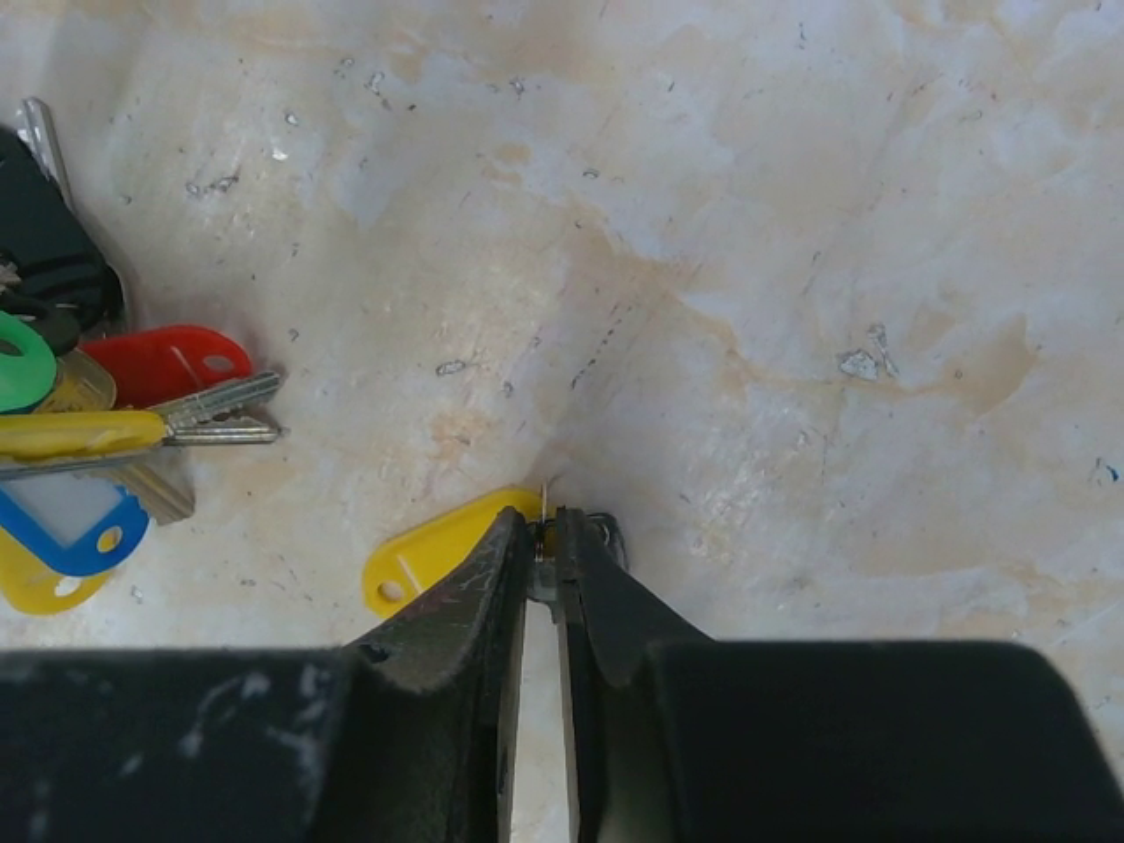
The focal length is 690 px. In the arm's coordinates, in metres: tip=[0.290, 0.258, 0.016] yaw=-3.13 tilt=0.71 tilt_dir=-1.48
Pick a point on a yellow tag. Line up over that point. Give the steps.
Yellow tag: at (431, 554)
Going straight down, the gripper lands at: (546, 515)
Offset right in the picture ≈ -0.025 m
Offset up in the picture ≈ -0.009 m
Picture right, in the arm's axes = (cos(yaw), sin(yaw)) = (cos(-3.13), sin(-3.13)) = (-1.000, -0.012)
Picture up, in the arm's axes = (-sin(yaw), cos(yaw)) = (0.012, -1.000)
Move = offset right × picture right + offset up × picture up = -0.025 × (-1.000, -0.012) + (-0.009) × (0.012, -1.000) = (0.025, 0.009) m
Goal = tip + move = (0.290, 0.258) + (0.025, 0.009) = (0.315, 0.267) m
Distance to move = √(0.025² + 0.009²) = 0.027 m
Lined up before moving (within 0.02 m)? 0.027 ≥ 0.02, so no
